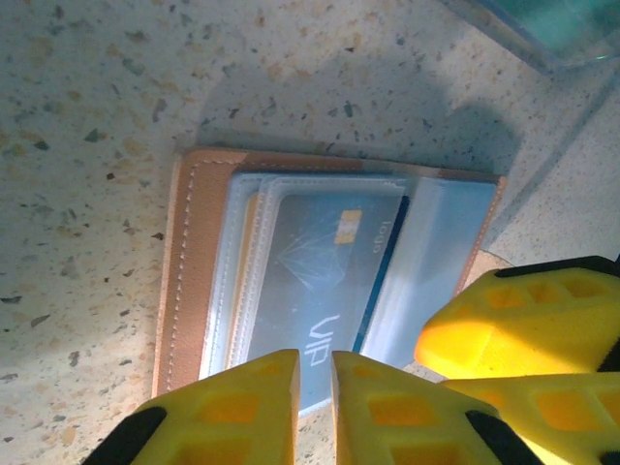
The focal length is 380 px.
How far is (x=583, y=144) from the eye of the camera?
9.78 inches

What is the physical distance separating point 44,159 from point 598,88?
279 mm

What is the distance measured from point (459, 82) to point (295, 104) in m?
0.074

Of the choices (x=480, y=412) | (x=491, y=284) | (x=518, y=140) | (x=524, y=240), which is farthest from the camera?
(x=524, y=240)

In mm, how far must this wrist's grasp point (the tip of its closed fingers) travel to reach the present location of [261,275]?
28

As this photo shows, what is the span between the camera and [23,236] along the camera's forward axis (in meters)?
0.073

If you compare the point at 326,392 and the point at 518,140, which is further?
the point at 518,140

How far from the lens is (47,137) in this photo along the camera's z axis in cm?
6.9

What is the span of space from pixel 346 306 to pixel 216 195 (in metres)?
0.064

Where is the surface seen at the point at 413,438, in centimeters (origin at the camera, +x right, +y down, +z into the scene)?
(1.6, 3.1, 5.7)

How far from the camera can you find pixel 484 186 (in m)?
0.164

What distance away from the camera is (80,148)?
7.3 cm

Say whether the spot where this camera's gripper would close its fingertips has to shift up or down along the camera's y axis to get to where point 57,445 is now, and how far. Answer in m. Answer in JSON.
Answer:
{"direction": "down", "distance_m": 0.021}

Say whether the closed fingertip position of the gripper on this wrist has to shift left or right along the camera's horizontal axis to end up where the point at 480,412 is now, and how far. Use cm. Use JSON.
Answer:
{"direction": "right", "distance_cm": 2.7}

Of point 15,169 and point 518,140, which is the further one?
point 518,140

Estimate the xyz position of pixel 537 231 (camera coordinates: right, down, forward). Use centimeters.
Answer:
(15.9, -0.1, 26.2)

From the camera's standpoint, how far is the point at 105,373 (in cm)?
9.7

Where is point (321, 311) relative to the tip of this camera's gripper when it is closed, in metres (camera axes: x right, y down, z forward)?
(0.002, -0.009, 0.029)

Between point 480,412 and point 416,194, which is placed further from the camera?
point 416,194

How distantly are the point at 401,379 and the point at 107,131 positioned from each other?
0.076 m

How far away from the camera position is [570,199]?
0.280 metres

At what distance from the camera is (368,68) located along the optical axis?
109 millimetres

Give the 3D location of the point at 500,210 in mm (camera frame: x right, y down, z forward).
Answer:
(106, -12, 208)

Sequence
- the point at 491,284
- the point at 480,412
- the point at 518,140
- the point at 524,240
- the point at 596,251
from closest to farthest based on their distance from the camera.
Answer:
the point at 480,412 → the point at 491,284 → the point at 518,140 → the point at 524,240 → the point at 596,251

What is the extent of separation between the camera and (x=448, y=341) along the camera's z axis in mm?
117

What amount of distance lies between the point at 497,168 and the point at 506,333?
101 mm
